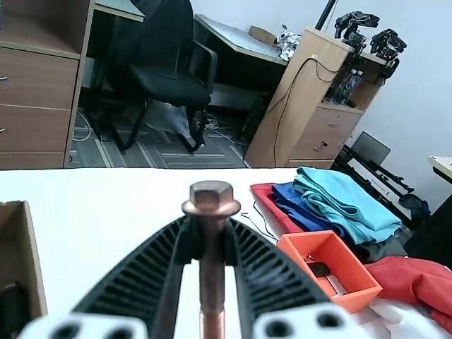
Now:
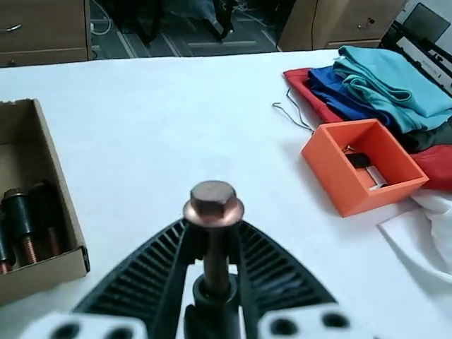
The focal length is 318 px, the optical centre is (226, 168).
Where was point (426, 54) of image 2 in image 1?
[373, 174]
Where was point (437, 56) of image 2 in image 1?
[383, 176]
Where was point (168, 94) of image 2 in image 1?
[146, 201]
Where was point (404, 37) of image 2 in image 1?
[353, 159]
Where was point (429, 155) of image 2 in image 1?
[380, 265]
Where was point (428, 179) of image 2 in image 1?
[381, 288]
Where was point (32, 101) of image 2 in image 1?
[23, 203]
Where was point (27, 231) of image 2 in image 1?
out of view
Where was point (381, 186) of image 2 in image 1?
[342, 294]
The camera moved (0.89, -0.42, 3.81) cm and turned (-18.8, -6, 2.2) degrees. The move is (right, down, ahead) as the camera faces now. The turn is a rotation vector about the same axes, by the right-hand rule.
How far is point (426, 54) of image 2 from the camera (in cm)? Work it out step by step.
Match in image 1: (373, 174)
Lens distortion: small
With the camera's turn undone = (373, 174) rotated by (18.8, 6, -2.2) degrees = (423, 56)
Shift in x = 423 - 426 = -3 px, too small to triangulate
Estimated depth ≈ 231.5 cm
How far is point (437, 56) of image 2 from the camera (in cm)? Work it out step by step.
Match in image 1: (383, 176)
Lens distortion: small
With the camera's turn undone = (383, 176) rotated by (18.8, 6, -2.2) degrees = (435, 58)
Shift in x = 435 - 437 = -2 px, too small to triangulate
Estimated depth ≈ 225.5 cm
